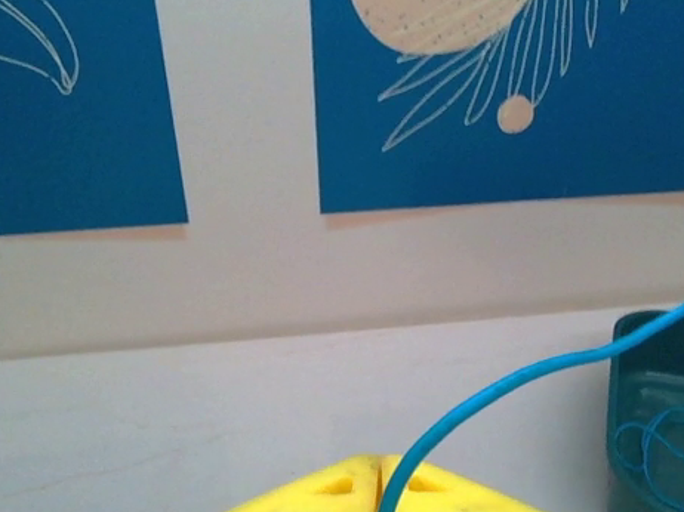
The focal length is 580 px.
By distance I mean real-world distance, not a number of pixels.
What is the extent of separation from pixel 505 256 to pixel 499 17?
0.235 metres

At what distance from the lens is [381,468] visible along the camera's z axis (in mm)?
88

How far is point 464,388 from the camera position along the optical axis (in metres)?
0.512

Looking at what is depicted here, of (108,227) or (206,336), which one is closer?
(108,227)

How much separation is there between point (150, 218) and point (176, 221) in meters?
0.024

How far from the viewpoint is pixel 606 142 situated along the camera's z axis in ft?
1.857

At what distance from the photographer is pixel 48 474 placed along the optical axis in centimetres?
44.0

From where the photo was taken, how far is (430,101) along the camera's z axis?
0.531 meters

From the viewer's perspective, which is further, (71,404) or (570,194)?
(570,194)

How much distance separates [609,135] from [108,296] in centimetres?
51.5

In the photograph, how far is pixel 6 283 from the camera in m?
0.557

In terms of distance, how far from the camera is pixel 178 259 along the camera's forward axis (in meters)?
0.567

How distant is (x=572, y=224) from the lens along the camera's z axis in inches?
23.56

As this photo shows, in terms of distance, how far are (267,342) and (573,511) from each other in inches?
12.80

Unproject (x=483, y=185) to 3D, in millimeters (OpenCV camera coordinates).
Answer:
(140, -69, 570)

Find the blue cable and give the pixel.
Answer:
(564, 360)

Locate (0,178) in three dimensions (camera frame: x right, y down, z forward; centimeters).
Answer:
(-29.5, -6.7, 51.8)

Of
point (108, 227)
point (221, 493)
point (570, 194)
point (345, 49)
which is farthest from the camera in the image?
point (570, 194)
